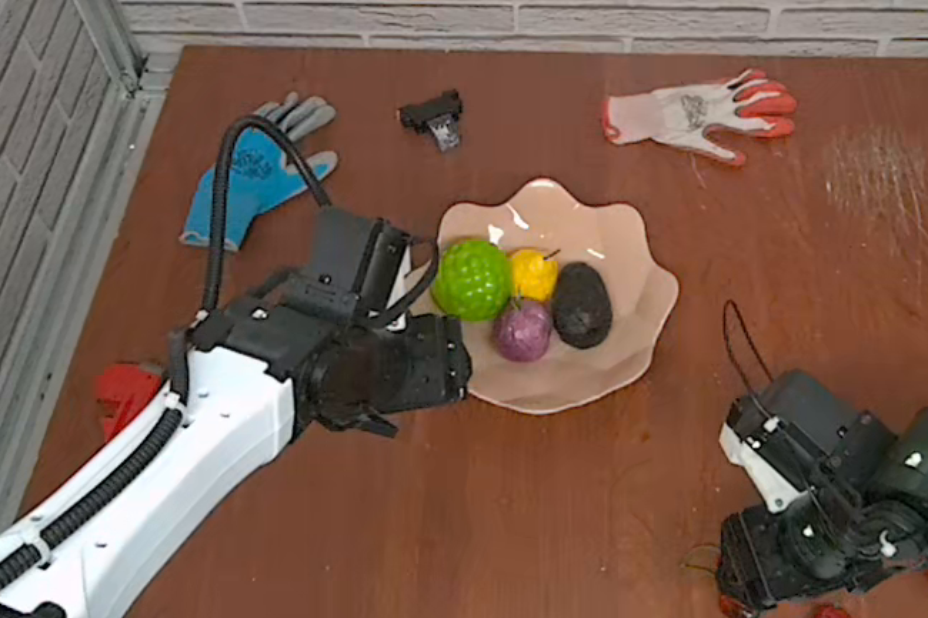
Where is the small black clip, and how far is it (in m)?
(441, 119), 1.165 m
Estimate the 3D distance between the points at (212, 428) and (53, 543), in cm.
9.3
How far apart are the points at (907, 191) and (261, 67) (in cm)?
76.2
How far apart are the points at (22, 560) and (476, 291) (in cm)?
52.7
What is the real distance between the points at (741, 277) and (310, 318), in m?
0.554
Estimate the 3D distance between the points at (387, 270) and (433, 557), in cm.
31.7
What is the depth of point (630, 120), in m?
1.190
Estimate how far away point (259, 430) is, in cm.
55.9
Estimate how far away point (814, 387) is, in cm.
67.0
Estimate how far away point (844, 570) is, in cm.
70.3
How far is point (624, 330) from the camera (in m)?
0.987
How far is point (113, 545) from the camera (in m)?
0.459
